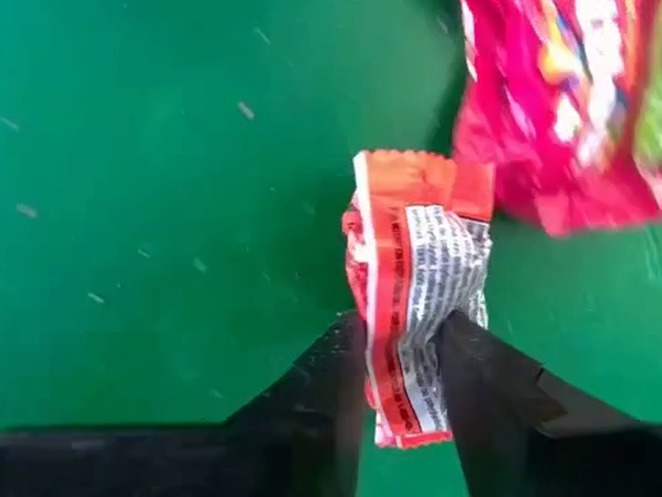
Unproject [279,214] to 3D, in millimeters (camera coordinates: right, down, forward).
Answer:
(-12, -8, 104)

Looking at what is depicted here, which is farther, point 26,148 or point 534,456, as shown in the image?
point 26,148

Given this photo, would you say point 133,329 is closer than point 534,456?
No

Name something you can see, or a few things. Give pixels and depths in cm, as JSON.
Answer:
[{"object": "orange-red candy wrapper", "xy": [408, 311], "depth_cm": 8.8}]

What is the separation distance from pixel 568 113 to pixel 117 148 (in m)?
0.096

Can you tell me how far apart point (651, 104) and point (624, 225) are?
0.032 meters

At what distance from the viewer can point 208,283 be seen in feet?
0.349

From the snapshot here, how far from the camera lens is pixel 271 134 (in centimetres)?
10.0

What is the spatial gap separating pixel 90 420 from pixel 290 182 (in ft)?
0.246

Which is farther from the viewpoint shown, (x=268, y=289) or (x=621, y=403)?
(x=621, y=403)

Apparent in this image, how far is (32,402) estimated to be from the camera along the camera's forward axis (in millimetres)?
108

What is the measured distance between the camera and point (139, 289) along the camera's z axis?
0.105 metres

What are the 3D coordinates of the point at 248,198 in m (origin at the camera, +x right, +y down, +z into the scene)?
(-0.018, -0.011, 0.103)

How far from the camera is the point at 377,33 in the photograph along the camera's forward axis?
98 mm

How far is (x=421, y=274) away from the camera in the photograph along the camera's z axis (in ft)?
0.278

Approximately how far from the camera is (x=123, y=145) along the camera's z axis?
0.098 metres

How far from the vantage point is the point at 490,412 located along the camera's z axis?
0.072 meters

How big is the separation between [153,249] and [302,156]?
0.039 m
